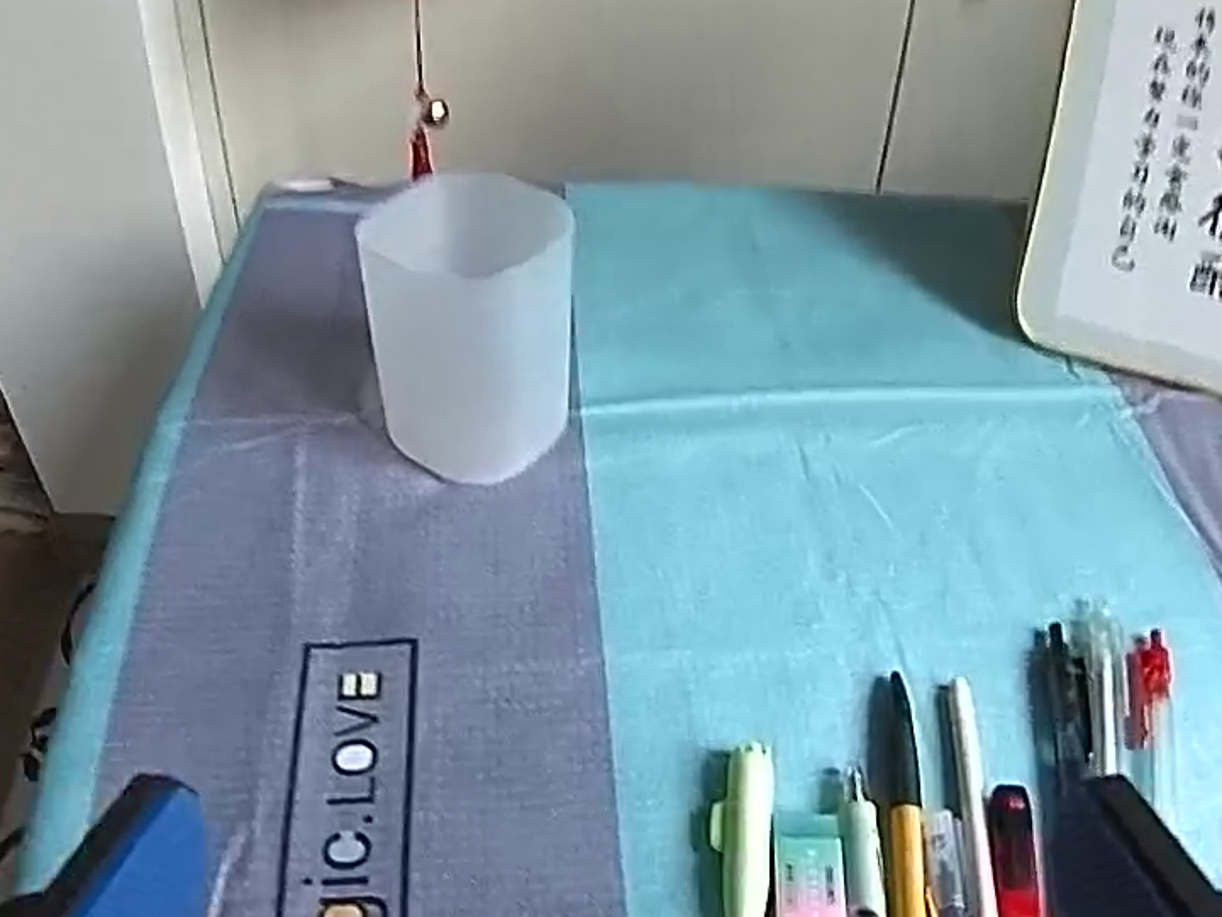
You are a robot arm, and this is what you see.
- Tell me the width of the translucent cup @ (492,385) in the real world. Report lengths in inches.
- 2.8 inches
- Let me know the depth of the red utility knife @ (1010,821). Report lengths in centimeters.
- 29.6 centimeters
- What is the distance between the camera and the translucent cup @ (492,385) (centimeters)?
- 36.9 centimeters
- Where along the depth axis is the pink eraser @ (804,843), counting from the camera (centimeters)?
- 29.6 centimeters
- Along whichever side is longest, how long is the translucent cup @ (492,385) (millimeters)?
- 117 millimeters
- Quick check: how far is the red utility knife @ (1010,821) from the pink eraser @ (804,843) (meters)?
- 0.065 meters
